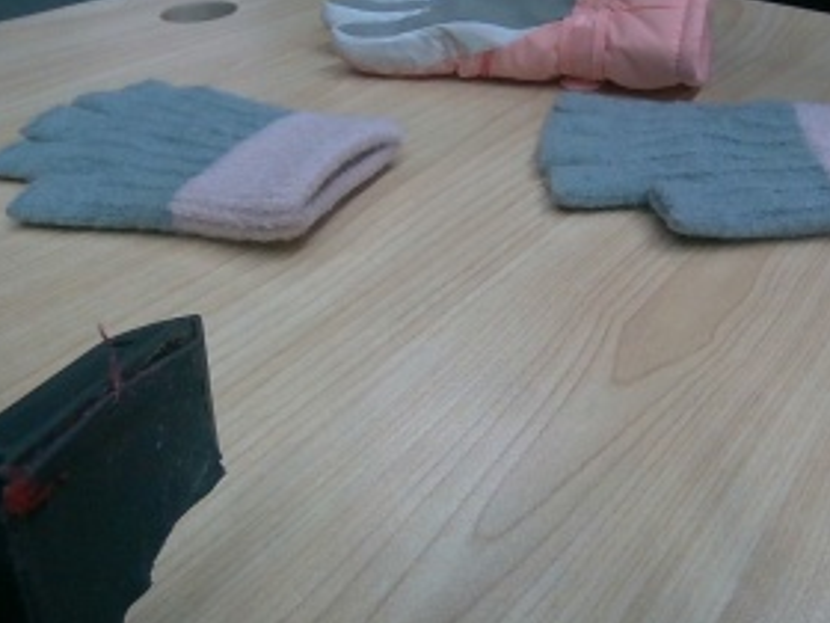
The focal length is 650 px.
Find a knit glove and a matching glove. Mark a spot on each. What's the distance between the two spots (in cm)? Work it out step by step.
Knit glove: pixel (152, 158), depth ≈ 25.0 cm
Matching glove: pixel (552, 22), depth ≈ 30.3 cm
Offset across the image ≈ 18.1 cm
Depth offset = 30.3 − 25.0 = 5.3 cm
Distance = √(offset across the image² + depth offset²) = √(18.1² + 5.3²) = 18.9 cm
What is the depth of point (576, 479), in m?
0.149
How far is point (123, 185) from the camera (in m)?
0.236
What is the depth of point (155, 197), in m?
0.227
